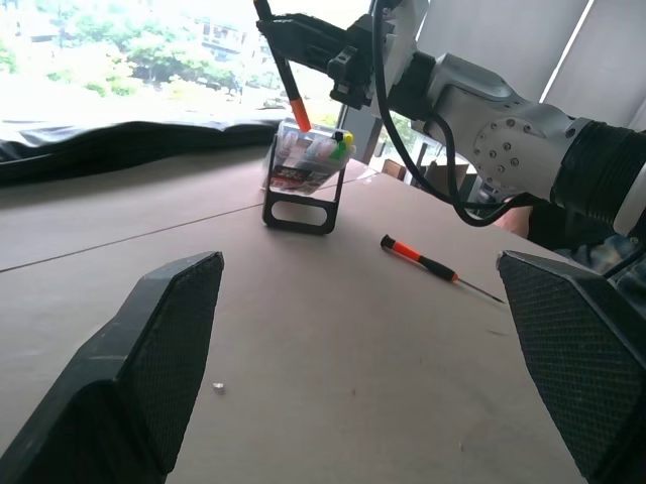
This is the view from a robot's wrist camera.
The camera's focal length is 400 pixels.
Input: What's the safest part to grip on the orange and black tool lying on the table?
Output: The handle, not the metal tip
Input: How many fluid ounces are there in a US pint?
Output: There are 16 US fluid ounces in a US pint.
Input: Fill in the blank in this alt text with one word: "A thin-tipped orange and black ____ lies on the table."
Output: Screwdriver
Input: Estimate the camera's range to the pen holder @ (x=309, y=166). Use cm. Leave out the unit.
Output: 39.6
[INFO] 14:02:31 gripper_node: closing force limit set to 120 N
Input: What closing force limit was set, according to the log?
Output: The closing force limit was set to 120 N.
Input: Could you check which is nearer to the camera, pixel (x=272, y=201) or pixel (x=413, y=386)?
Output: pixel (x=413, y=386)
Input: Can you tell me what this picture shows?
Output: A robot arm reaches over a table by a bright window, where a screwdriver lies near a clear container of colourful items in a black stand.
